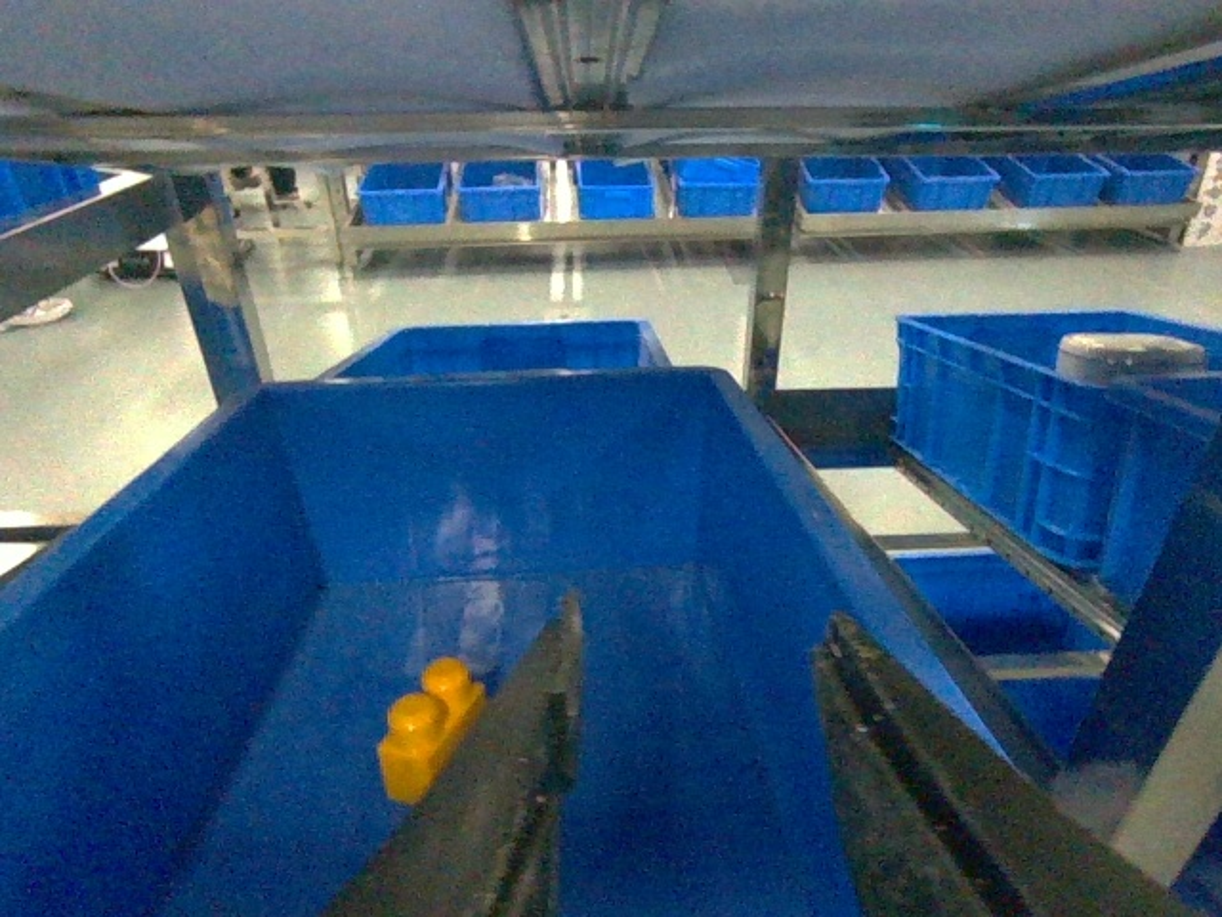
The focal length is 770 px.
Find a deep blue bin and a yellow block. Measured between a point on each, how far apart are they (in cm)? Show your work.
Deep blue bin: pixel (541, 344), depth ≈ 101.0 cm
Yellow block: pixel (430, 721), depth ≈ 40.3 cm
Gap in the image plane ≈ 30.2 cm
Depth gap = 101.0 − 40.3 = 60.7 cm
Straight-line distance = √(gap in the image plane² + depth gap²) = √(30.2² + 60.7²) = 67.8 cm
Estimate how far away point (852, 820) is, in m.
0.093
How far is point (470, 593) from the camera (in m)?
0.606
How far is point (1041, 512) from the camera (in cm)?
69.2
